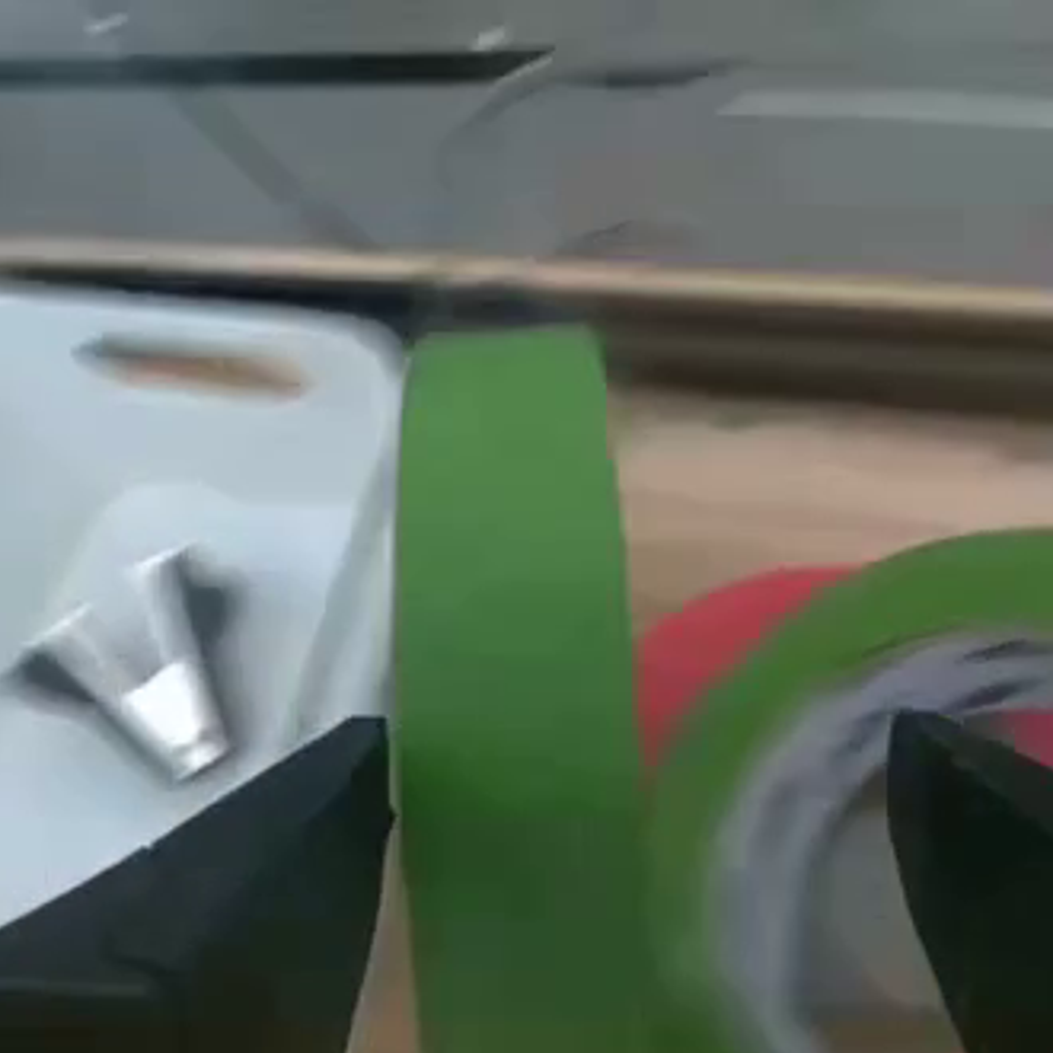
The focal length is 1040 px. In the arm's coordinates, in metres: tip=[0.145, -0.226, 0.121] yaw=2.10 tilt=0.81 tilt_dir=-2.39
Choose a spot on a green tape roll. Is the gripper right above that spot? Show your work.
Green tape roll: at (505, 719)
Spot straight below the gripper: (713, 879)
Gap right in the image ≈ -0.011 m
Gap up in the image ≈ 0.001 m
Image right, in the arm's axes = (cos(yaw), sin(yaw)) = (cos(2.10), sin(2.10)) = (-0.505, 0.863)
Image up, in the arm's axes = (-sin(yaw), cos(yaw)) = (-0.863, -0.505)
Move = gap right × image right + gap up × image up = -0.011 × (-0.505, 0.863) + 0.001 × (-0.863, -0.505) = (0.005, -0.010) m
New position = tip + move = (0.145, -0.226) + (0.005, -0.010) = (0.150, -0.236) m
Distance to move = √(0.005² + (-0.010)²) = 0.011 m
Lined up (within 0.02 m)? 0.011 < 0.02, so yes
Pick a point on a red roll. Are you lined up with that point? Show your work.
Red roll: at (687, 646)
Spot straight below the gripper: (713, 879)
Gap right in the image ≈ -0.003 m
Gap up in the image ≈ 0.050 m
Image right, in the arm's axes = (cos(yaw), sin(yaw)) = (cos(2.10), sin(2.10)) = (-0.505, 0.863)
Image up, in the arm's axes = (-sin(yaw), cos(yaw)) = (-0.863, -0.505)
Move = gap right × image right + gap up × image up = -0.003 × (-0.505, 0.863) + 0.050 × (-0.863, -0.505) = (-0.042, -0.028) m
New position = tip + move = (0.145, -0.226) + (-0.042, -0.028) = (0.103, -0.254) m
Distance to move = √((-0.042)² + (-0.028)²) = 0.050 m
Lined up (within 0.02 m)? 0.050 ≥ 0.02, so no
